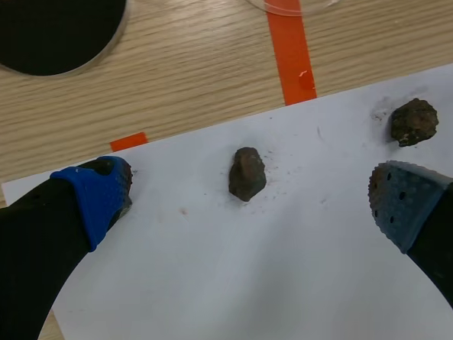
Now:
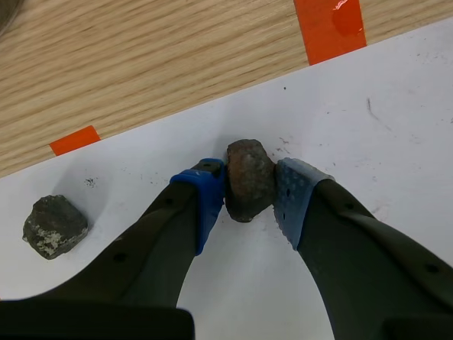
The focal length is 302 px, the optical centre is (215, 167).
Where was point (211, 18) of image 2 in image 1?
[230, 72]
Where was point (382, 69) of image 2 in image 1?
[325, 111]
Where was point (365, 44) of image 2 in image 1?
[316, 97]
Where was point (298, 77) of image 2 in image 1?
[278, 112]
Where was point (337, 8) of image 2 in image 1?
[300, 75]
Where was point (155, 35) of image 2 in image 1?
[195, 78]
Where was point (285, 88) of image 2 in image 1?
[271, 118]
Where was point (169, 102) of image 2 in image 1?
[198, 120]
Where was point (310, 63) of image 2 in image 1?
[286, 104]
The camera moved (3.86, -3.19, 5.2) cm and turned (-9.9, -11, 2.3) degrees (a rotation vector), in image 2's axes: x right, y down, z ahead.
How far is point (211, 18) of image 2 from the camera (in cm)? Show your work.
Same point in image 1: (230, 72)
Lens distortion: small
Corrected for the turn = (230, 72) rotated by (9.9, 11, -2.3) degrees = (288, 5)
Parallax in x = 288 − 211 = 77 px
Pixels from centre = 288 − 215 = 73 px
Depth = (focal length × move right − pixels from centre × move ahead) / parallax = (302 × 3.86 − 73 × 5.2) / 77 = (1165.72 − 379.6) / 77 = 786.12 / 77 = 10.2 cm
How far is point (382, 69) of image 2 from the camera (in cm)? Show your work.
Same point in image 1: (325, 111)
Lens distortion: small
Corrected for the turn = (325, 111) rotated by (9.9, 11, -2.3) degrees = (401, 39)
Parallax in y = 39 − 69 = -30 px
Pixels from centre = 39 − 167 = -128 px
Depth = (focal length × move down − pixels from centre × move ahead) / parallax = (302 × (-3.19) − (-128) × 5.2) / (-30) = (-963.38 − (-665.6)) / (-30) = -297.78 / (-30) = 9.9 cm
